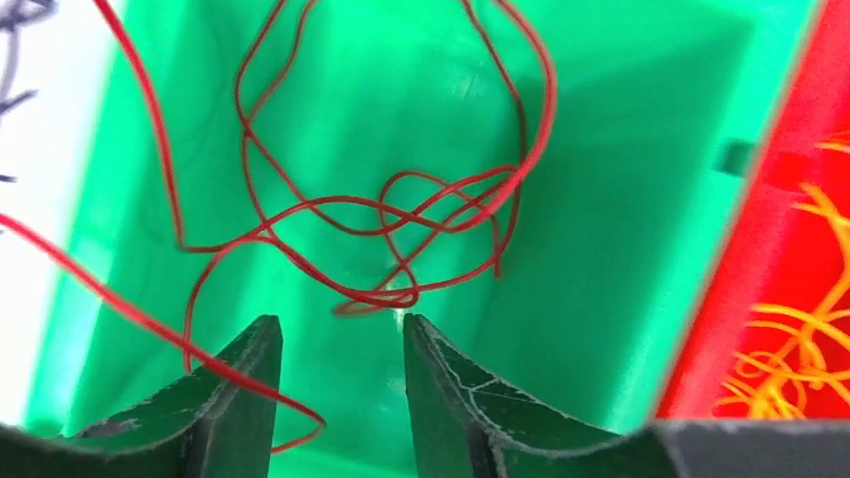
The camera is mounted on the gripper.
the green plastic bin @ [672, 30] lateral displacement: Right by 3 inches
